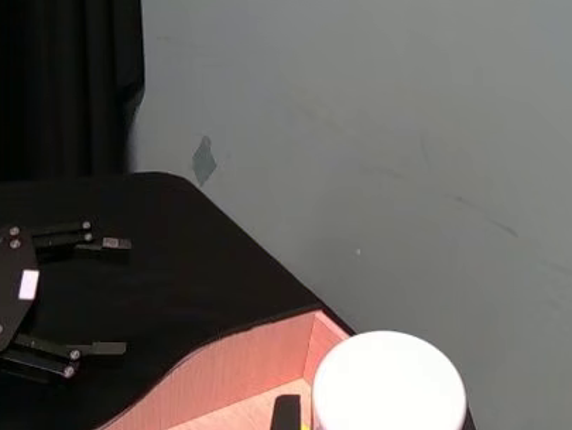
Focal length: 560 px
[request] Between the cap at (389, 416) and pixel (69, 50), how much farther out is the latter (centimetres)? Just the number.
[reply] 76.5
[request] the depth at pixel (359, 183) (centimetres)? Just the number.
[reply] 54.6
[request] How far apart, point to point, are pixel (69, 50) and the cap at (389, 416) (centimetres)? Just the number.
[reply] 88.7
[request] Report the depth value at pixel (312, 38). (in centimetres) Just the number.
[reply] 57.0
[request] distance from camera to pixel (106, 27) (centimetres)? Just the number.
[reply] 88.9
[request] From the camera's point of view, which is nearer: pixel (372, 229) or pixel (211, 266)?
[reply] pixel (372, 229)
